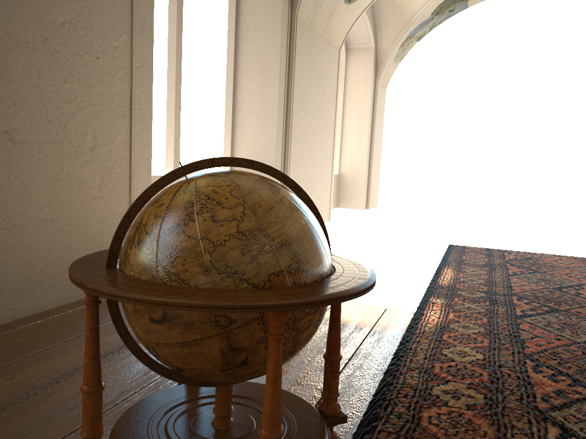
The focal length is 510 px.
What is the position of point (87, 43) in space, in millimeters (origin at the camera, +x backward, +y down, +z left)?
(-4849, -1645, 1920)

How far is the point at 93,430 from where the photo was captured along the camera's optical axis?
80.6 inches

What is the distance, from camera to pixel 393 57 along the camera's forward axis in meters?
17.2

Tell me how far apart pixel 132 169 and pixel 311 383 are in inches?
131

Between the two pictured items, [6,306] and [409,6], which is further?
[409,6]

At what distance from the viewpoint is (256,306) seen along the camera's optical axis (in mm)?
1631

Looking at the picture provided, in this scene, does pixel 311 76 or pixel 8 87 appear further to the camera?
pixel 311 76

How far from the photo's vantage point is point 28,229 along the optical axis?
4.38 m

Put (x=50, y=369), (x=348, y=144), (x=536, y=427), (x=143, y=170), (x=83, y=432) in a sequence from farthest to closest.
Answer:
(x=348, y=144)
(x=143, y=170)
(x=50, y=369)
(x=536, y=427)
(x=83, y=432)

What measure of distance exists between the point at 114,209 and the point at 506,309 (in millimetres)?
4225

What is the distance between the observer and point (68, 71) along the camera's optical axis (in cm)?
465

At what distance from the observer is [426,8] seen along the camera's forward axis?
1553cm

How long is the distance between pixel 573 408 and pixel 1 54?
4743 millimetres

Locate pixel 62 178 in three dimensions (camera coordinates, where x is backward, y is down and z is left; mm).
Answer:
(-4684, -374, 2096)

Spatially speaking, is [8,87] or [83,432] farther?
[8,87]

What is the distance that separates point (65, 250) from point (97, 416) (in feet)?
10.1

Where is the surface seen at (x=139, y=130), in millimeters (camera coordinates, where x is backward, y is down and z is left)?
(-5803, -1004, 1725)

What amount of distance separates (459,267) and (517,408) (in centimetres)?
467

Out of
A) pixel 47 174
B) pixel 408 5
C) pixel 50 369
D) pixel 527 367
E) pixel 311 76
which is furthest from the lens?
pixel 408 5

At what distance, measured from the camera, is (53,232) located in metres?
4.63

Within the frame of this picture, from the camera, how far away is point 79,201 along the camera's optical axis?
4.90 m

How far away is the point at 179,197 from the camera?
1965 mm

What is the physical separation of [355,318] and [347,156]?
1276cm
